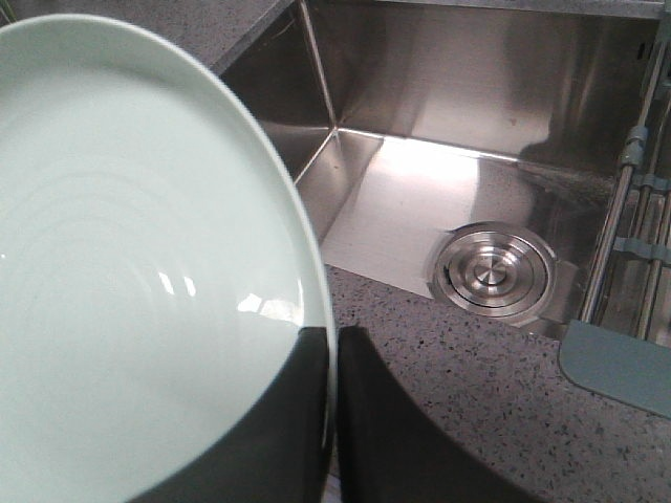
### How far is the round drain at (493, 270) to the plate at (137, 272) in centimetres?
48.3 cm

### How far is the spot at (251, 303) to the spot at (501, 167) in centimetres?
57.6 cm

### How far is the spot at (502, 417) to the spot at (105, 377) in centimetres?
18.0 cm

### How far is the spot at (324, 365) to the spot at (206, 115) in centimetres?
9.9 cm

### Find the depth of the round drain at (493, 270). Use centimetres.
58.0 cm

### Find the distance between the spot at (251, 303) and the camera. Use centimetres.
15.1 cm

